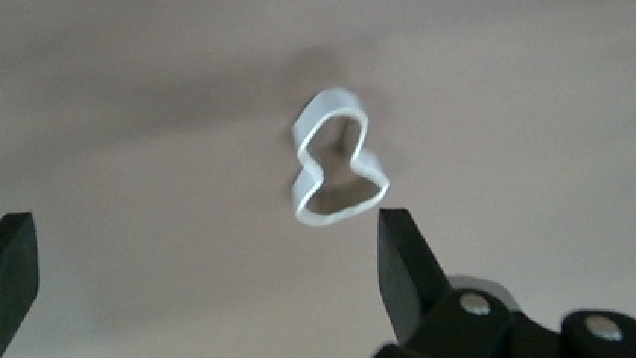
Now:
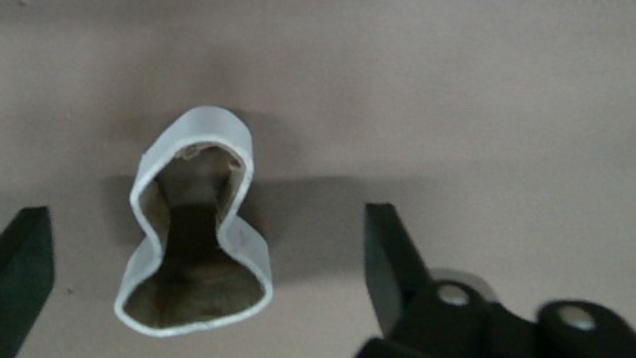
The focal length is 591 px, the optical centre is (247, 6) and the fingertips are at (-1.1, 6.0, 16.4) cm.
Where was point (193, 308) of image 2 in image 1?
[342, 203]
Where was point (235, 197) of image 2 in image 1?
[361, 141]
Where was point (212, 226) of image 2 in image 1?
[344, 158]
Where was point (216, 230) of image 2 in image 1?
[351, 160]
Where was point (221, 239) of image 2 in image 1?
[352, 165]
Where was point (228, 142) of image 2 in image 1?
[351, 112]
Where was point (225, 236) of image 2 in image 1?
[355, 163]
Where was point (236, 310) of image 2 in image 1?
[370, 201]
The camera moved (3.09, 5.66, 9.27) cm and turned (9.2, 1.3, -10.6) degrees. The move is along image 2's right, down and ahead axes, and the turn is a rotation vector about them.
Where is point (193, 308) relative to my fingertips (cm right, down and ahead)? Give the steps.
In image 1: (342, 203)
Lens distortion: small
With the camera's turn undone = (342, 203) rotated by (-9.2, -1.3, 10.6) degrees = (285, 329)
Disparity in x = 285 - 193 = 92 px
Pixels from centre = 285 - 247 = 38 px
Depth = (focal length * move right - pixels from centre * move ahead) / disparity = (591 * 3.09 - 38 * 9.27) / 92 = (1826.19 - 352.26) / 92 = 1473.93 / 92 = 16.0 cm
Right of the camera = (x - centre x) * depth / focal length = (193 - 247) * 16.0 / 591 = -1.5 cm
Down from the camera = (y - centre y) * depth / focal length = (308 - 6) * 16.0 / 591 = 8.2 cm
From the fingertips = (right, down, depth) - fingertips = (-1.5, 8.2, 16.0) - (-1.1, 6.0, 16.4) = (-0.4, 2.2, -0.4) cm
If I closed now, would that point be between the fingertips? no
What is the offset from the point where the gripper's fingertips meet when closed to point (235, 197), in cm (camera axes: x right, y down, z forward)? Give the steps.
In image 1: (361, 141)
Lens distortion: small
With the camera's turn undone = (361, 141) rotated by (-9.2, -1.3, 10.6) degrees = (316, 263)
Disparity in x = 316 - 235 = 81 px
Pixels from centre = 316 - 247 = 69 px
Depth = (focal length * move right - pixels from centre * move ahead) / disparity = (591 * 3.09 - 69 * 9.27) / 81 = (1826.19 - 639.63) / 81 = 1186.56 / 81 = 14.6 cm
Right of the camera = (x - centre x) * depth / focal length = (235 - 247) * 14.6 / 591 = -0.3 cm
Down from the camera = (y - centre y) * depth / focal length = (197 - 6) * 14.6 / 591 = 4.7 cm
From the fingertips = (right, down, depth) - fingertips = (-0.3, 4.7, 14.6) - (-1.1, 6.0, 16.4) = (0.8, -1.3, -1.8) cm
If I closed now, would that point be between the fingertips? maybe
